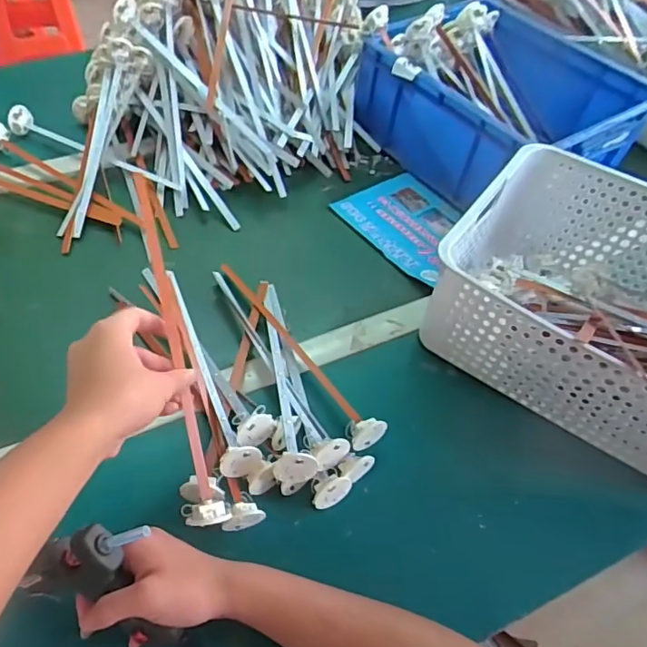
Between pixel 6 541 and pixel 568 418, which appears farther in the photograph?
pixel 568 418

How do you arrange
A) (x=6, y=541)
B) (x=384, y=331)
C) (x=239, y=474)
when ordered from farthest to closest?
1. (x=384, y=331)
2. (x=239, y=474)
3. (x=6, y=541)

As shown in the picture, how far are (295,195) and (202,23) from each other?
0.859 feet

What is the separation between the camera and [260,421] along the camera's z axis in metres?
0.477

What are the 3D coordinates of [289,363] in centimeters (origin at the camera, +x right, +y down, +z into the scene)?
(-4.0, 4.6, 57.9)

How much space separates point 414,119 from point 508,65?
0.274 m

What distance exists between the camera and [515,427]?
553 millimetres

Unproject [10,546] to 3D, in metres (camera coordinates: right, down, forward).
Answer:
(-0.178, 0.126, 0.266)

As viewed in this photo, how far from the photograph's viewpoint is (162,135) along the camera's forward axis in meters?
0.783

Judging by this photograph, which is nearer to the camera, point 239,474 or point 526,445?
point 239,474

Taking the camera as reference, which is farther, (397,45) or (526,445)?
(397,45)

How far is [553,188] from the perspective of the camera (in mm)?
705

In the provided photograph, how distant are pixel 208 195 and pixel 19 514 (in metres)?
0.553

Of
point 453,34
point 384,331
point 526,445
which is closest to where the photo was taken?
point 526,445

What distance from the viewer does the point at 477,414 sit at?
563 millimetres

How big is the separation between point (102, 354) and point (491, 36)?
863 millimetres

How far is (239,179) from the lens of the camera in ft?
2.596

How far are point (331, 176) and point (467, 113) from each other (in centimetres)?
19.1

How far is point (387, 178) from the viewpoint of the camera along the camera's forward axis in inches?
33.82

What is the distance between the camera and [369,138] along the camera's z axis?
2.926 feet

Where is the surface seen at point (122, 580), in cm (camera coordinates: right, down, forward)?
(-14.5, 18.5, 34.5)

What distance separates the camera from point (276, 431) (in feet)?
1.622

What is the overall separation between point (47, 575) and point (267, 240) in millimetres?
494
